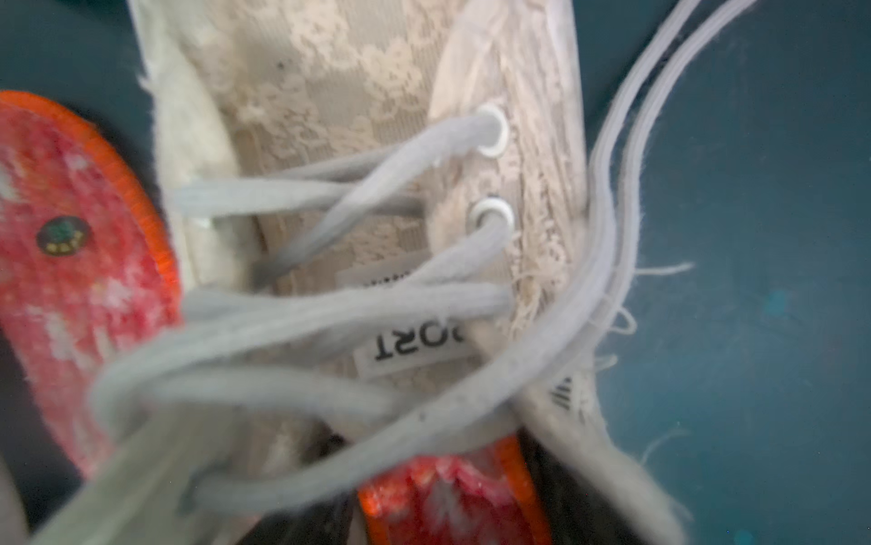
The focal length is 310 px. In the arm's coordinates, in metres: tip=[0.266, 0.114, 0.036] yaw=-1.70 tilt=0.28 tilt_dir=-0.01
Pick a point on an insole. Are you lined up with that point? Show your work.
Insole: at (447, 499)
Where the gripper would land: (441, 442)
Offset right in the picture ~ 0.002 m
Offset up in the picture ~ -0.003 m
Picture right, in the arm's axes = (cos(yaw), sin(yaw)) = (cos(-1.70), sin(-1.70)) = (-0.129, -0.992)
Picture up, in the arm's axes = (-sin(yaw), cos(yaw)) = (0.992, -0.129)
Move = offset right * picture right + offset up * picture up = 0.002 * (-0.129, -0.992) + (-0.003) * (0.992, -0.129) = (-0.003, -0.002) m
Goal = tip + move = (0.266, 0.114) + (-0.003, -0.002) = (0.263, 0.112) m
Length of the move = sqrt((-0.003)**2 + (-0.002)**2) = 0.004 m
Lined up (within 0.02 m)? 0.004 < 0.02, so yes
